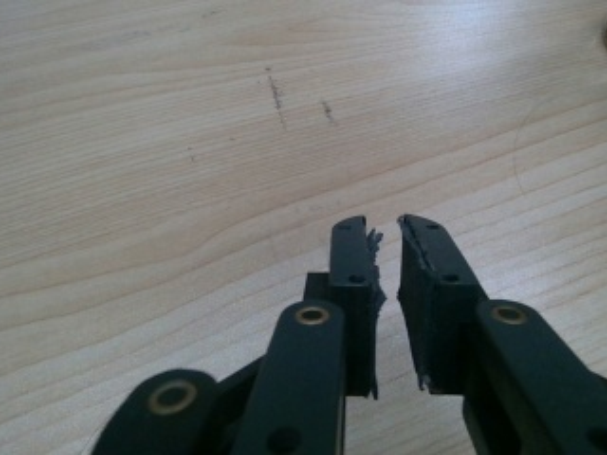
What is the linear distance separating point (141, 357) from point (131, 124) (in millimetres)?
106

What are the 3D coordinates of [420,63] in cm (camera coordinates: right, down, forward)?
(5.7, -8.0, 19.4)

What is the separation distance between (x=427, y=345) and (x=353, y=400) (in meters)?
0.060

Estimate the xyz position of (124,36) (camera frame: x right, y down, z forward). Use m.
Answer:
(-0.093, -0.100, 0.223)

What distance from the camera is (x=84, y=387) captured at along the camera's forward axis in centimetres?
13.8

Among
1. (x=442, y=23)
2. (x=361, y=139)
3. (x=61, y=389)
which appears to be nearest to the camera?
(x=61, y=389)

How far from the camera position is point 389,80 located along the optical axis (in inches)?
7.50

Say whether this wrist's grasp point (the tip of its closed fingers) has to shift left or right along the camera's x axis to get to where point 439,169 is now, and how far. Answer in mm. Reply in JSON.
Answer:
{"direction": "right", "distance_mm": 35}

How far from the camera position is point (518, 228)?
0.147 metres

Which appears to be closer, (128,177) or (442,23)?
(128,177)

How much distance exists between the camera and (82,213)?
17.1 centimetres

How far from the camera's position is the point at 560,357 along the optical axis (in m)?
0.057

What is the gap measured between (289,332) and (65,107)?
0.613 ft

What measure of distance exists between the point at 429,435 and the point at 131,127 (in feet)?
0.564

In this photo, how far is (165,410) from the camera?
57 millimetres

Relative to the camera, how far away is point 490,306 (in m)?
0.071

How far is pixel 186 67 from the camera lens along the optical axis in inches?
8.15

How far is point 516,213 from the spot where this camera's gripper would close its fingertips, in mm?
74

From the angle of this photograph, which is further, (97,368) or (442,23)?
(442,23)

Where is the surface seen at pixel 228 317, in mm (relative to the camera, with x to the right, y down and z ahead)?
(-25, 31, 144)

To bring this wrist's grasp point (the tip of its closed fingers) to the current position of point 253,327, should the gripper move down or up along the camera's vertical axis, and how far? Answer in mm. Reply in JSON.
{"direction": "down", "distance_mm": 27}

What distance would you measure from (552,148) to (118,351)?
18.3cm

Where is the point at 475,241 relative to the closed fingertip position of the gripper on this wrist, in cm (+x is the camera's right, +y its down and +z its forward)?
(4.3, -0.1, 3.6)

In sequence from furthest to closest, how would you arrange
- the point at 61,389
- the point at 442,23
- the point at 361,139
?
the point at 442,23 > the point at 361,139 > the point at 61,389

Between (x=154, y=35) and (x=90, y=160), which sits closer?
(x=90, y=160)

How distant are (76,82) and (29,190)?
0.206ft

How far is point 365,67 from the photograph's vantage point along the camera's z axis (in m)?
0.196
